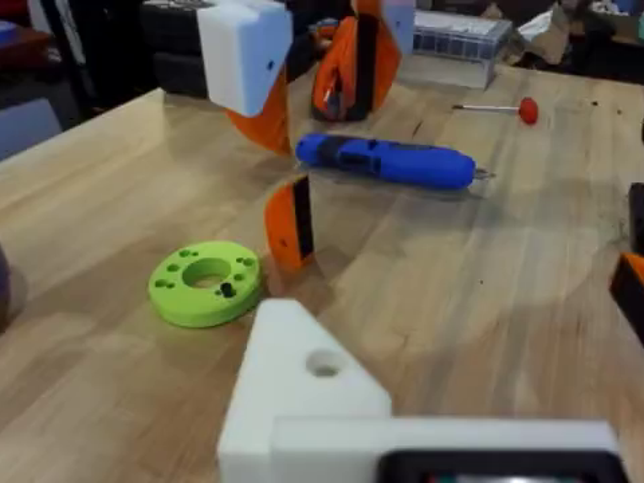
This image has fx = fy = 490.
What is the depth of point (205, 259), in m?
0.413
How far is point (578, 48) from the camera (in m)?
1.644
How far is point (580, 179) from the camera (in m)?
0.586
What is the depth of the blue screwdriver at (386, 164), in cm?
54.7
